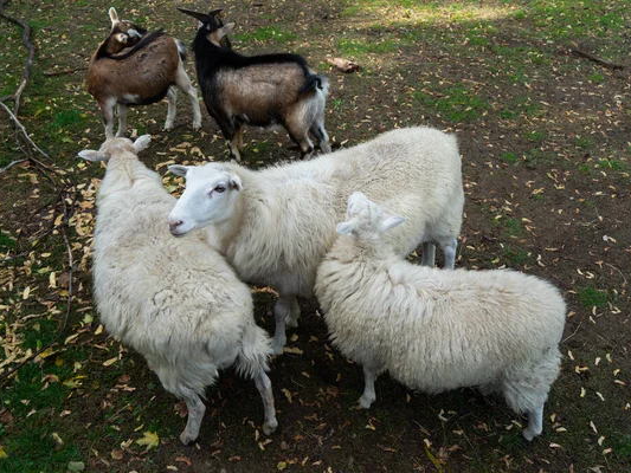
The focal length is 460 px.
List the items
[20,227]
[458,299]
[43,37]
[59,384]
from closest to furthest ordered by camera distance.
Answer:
[458,299], [59,384], [20,227], [43,37]

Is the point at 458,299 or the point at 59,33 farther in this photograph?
the point at 59,33

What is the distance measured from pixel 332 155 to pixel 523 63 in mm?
6740

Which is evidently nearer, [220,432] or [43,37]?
[220,432]

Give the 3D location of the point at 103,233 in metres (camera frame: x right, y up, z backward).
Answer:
(-1.68, 0.02, -3.68)

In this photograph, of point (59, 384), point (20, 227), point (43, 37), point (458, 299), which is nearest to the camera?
point (458, 299)

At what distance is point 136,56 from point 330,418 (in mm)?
5286

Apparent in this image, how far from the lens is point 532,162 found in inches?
264

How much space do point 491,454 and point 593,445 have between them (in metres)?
0.85

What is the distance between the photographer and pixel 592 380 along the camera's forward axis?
411 cm

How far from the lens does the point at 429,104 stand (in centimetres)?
784

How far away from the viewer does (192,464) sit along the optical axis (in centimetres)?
342

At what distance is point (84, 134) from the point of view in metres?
6.87

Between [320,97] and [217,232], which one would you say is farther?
[320,97]

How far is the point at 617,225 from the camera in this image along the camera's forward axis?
5.75m

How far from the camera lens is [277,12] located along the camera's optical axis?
11.0 meters

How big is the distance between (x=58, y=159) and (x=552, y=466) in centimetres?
668

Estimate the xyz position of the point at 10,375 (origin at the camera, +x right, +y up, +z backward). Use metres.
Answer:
(-2.57, -1.17, -3.89)

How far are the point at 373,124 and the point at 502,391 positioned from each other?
4.87 metres

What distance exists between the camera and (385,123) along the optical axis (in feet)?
24.0

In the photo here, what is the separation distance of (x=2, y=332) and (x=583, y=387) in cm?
522

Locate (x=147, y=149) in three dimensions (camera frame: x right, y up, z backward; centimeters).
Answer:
(-244, 127, -674)

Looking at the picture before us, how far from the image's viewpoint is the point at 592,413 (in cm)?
387
